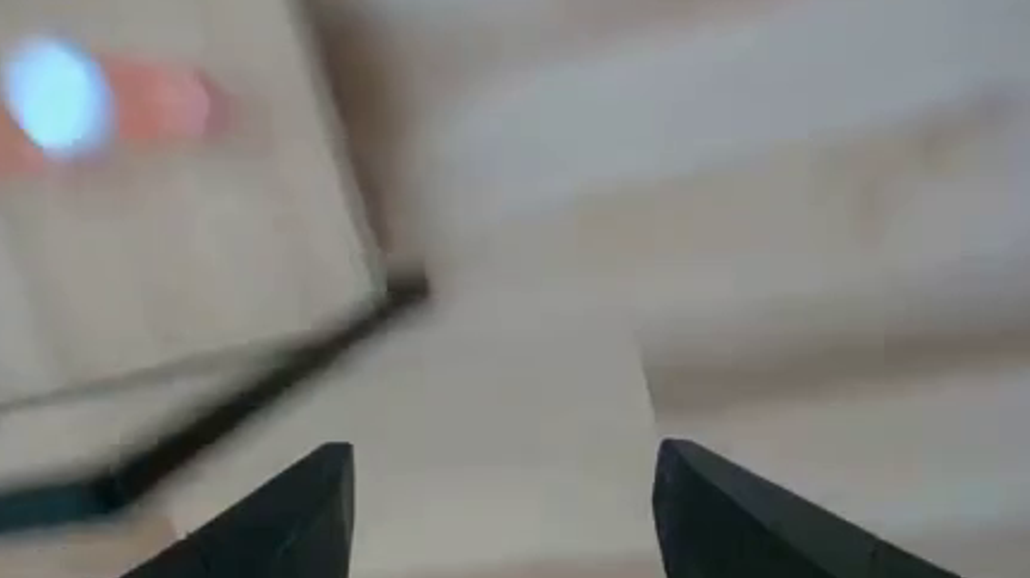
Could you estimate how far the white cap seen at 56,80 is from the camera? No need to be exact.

20 centimetres.

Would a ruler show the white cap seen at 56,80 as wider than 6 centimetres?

Nope.

